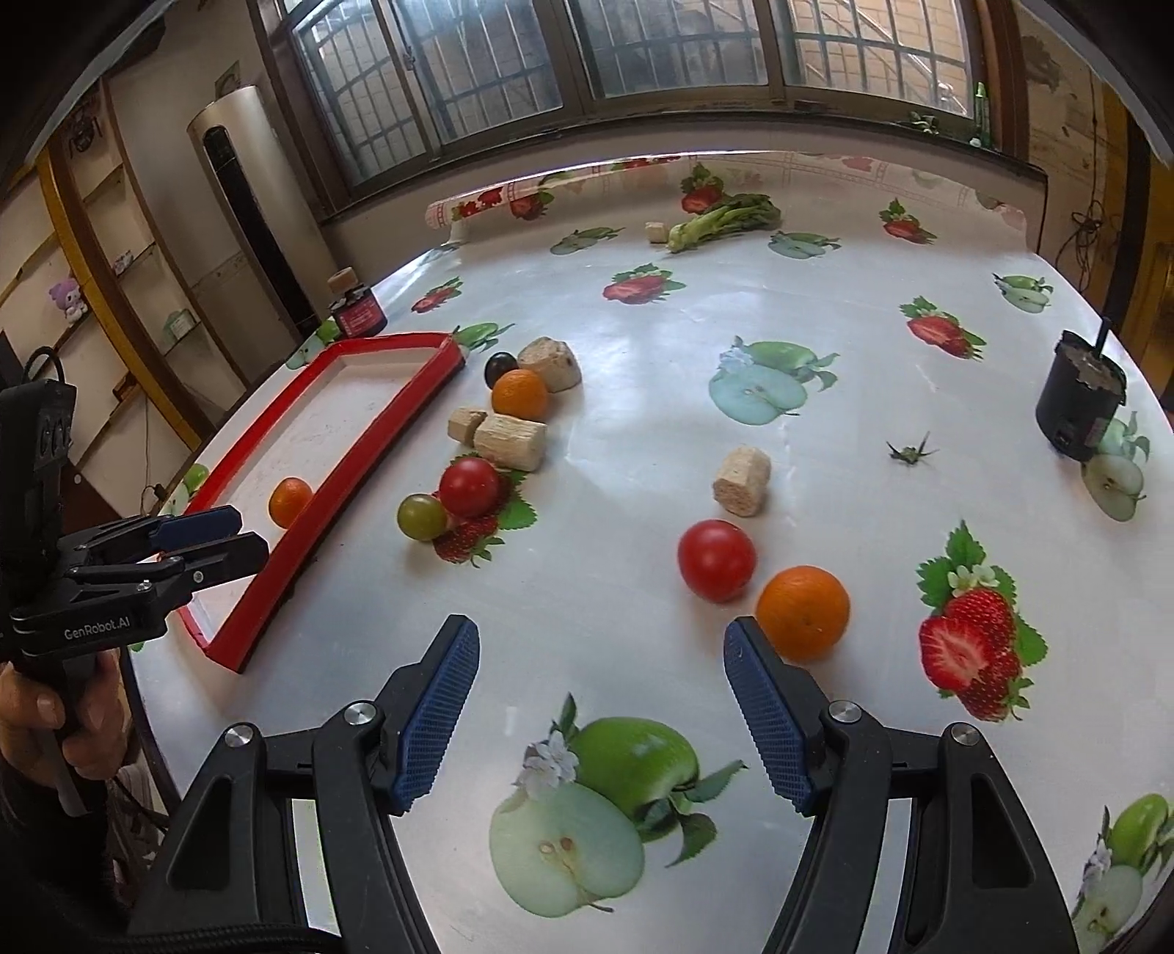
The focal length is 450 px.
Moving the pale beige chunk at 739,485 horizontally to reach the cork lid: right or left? left
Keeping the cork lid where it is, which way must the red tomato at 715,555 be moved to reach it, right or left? left
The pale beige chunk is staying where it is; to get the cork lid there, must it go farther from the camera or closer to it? closer
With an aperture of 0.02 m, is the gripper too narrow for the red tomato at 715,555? yes
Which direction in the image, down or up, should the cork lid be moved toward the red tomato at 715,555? down
